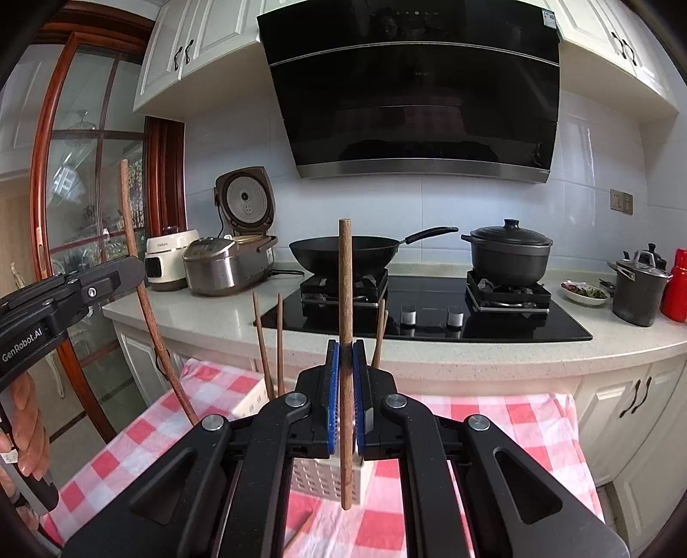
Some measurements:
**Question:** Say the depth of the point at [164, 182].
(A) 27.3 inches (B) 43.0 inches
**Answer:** B

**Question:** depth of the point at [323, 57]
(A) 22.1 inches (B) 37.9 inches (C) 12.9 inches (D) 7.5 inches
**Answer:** A

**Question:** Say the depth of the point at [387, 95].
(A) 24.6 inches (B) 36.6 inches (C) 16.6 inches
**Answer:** A

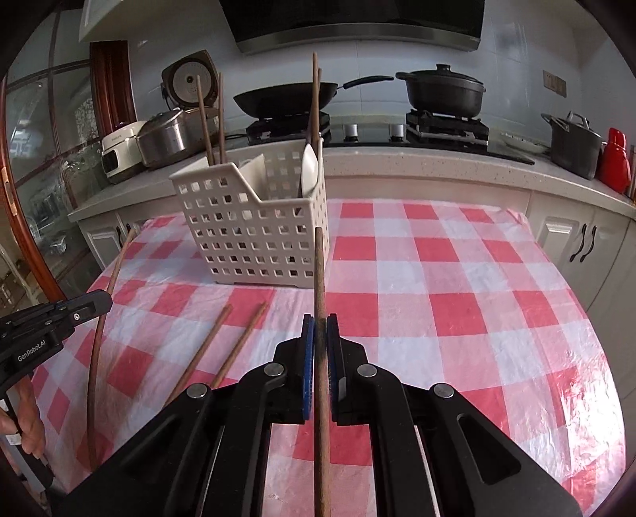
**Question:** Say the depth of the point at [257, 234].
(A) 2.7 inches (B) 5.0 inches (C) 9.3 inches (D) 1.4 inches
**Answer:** C

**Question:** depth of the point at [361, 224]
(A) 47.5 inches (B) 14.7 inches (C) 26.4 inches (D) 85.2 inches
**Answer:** B

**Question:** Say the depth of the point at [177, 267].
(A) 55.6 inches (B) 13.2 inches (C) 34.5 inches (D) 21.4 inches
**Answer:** B

